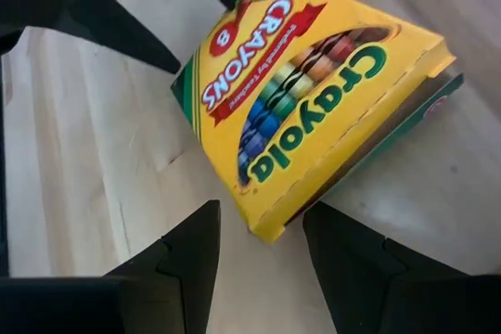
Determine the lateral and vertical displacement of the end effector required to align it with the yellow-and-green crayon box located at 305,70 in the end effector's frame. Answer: 1.1 centimetres right and 5.0 centimetres up
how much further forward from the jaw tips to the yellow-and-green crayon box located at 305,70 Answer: 0.9 centimetres
